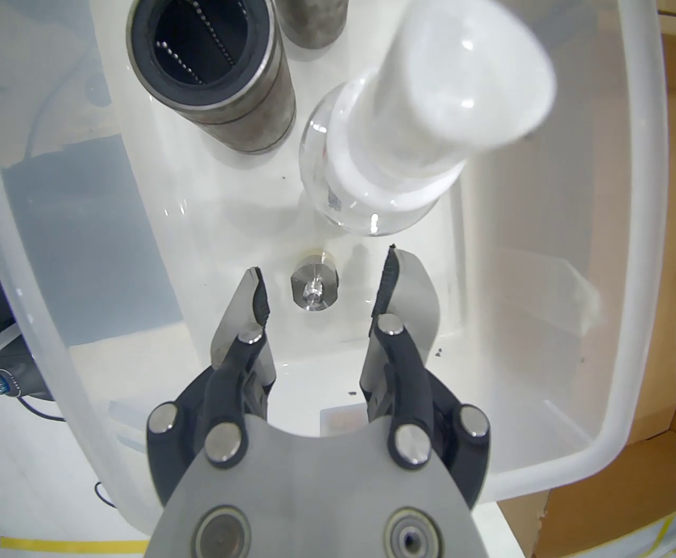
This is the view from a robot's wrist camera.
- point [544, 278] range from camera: 10.4 centimetres.
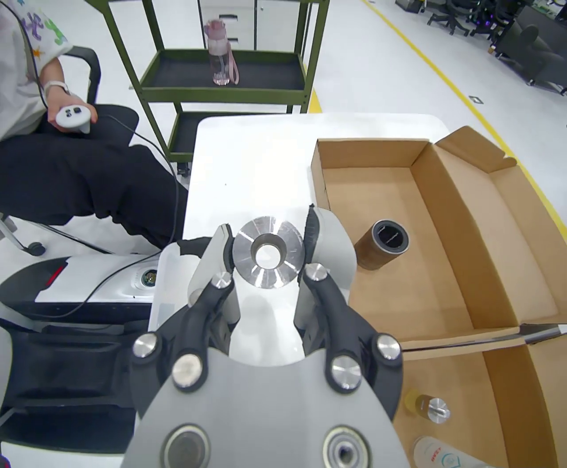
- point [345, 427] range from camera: 4.6 centimetres.
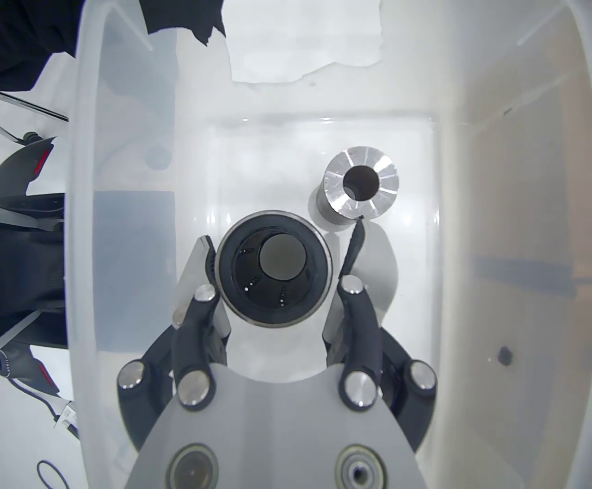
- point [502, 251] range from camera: 10.6 centimetres.
